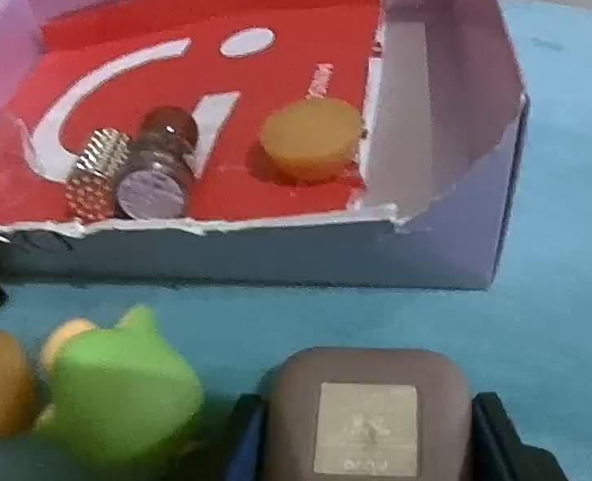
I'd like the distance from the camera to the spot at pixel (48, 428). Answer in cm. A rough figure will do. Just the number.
11
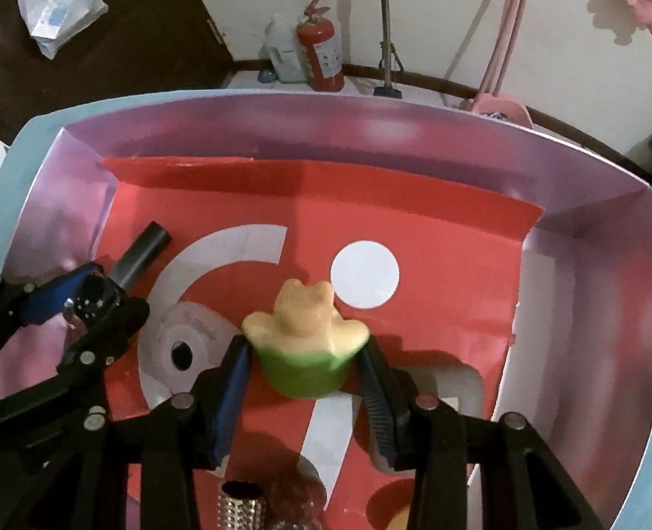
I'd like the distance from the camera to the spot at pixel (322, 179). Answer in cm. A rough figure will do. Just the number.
14
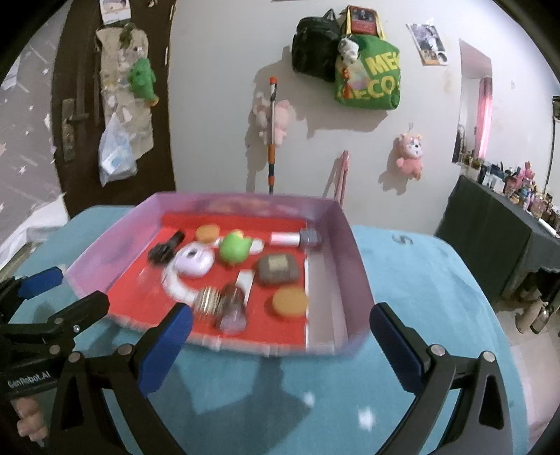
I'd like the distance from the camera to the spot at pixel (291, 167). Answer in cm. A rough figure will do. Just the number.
113
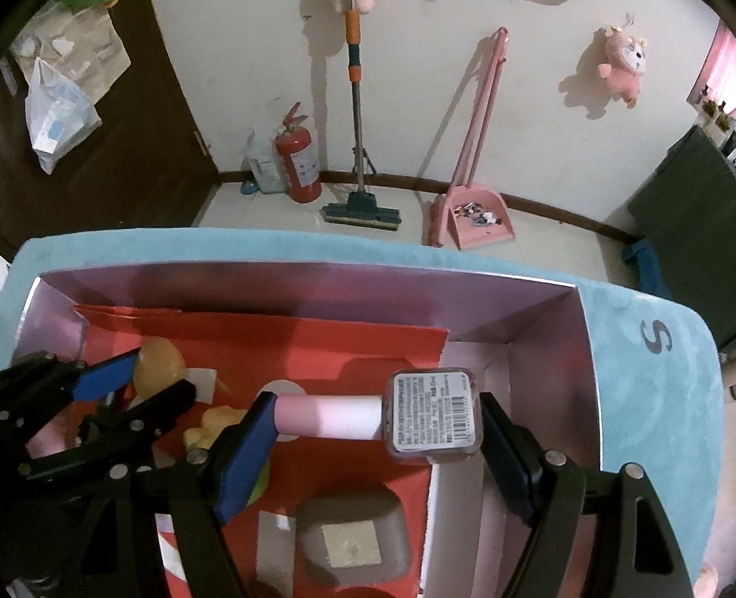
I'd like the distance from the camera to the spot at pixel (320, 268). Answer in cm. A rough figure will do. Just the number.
10
